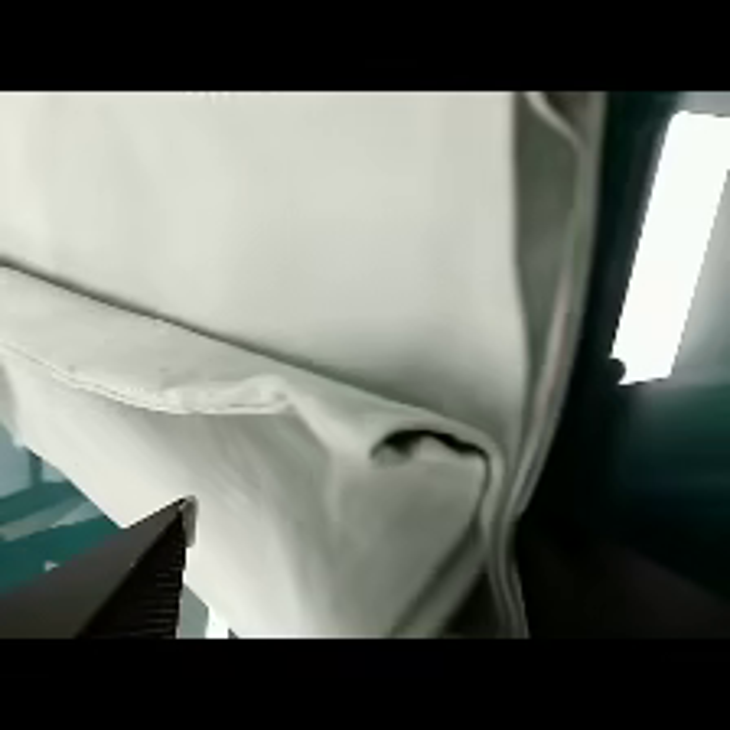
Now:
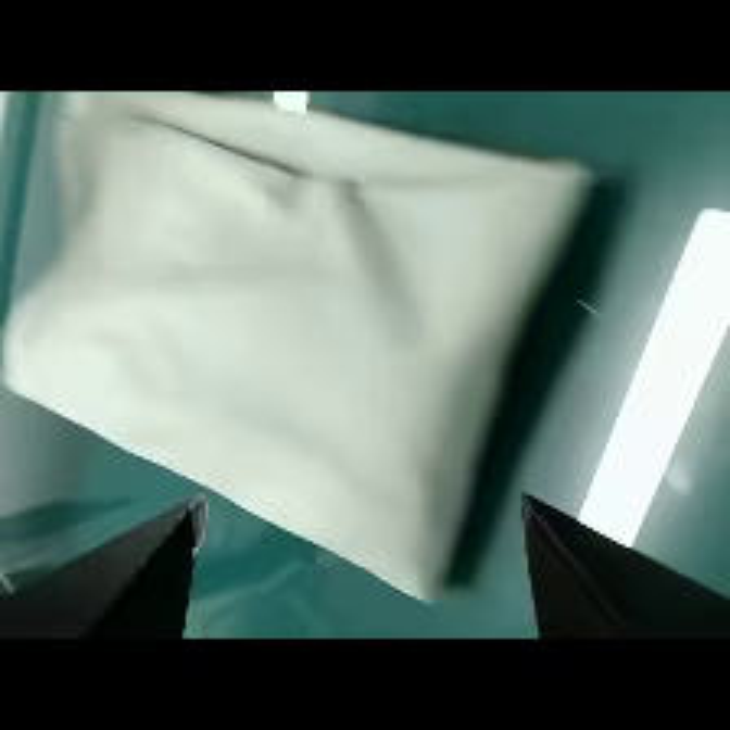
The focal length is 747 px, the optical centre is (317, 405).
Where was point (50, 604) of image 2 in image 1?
on the gripper
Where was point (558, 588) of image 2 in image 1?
on the gripper
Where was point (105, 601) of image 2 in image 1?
on the gripper
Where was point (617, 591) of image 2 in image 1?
on the gripper
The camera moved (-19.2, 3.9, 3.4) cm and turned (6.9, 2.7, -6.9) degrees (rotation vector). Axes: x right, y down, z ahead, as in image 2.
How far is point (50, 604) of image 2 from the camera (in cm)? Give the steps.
Same point in image 1: it moves with the camera, so can't triangulate
Depth by eye: about 11.1 cm
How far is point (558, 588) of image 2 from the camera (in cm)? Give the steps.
Same point in image 1: it moves with the camera, so can't triangulate
Depth by eye: about 14.8 cm
